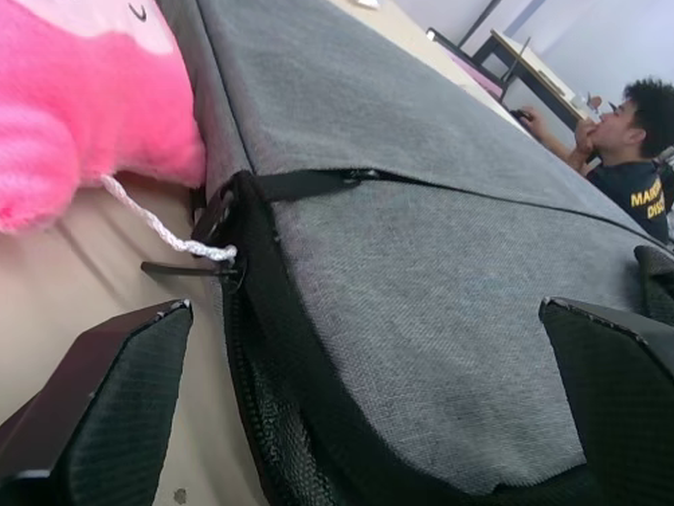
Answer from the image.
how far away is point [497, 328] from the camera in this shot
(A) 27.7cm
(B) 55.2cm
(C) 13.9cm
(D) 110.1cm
(C)
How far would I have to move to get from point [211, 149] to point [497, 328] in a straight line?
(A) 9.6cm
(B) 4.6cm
(A)
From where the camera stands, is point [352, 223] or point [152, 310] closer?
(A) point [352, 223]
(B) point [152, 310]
(B)
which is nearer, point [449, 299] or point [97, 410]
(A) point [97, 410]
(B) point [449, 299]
(A)
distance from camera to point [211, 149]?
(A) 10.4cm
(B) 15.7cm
(B)
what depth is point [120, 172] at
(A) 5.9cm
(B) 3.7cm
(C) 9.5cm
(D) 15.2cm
(D)
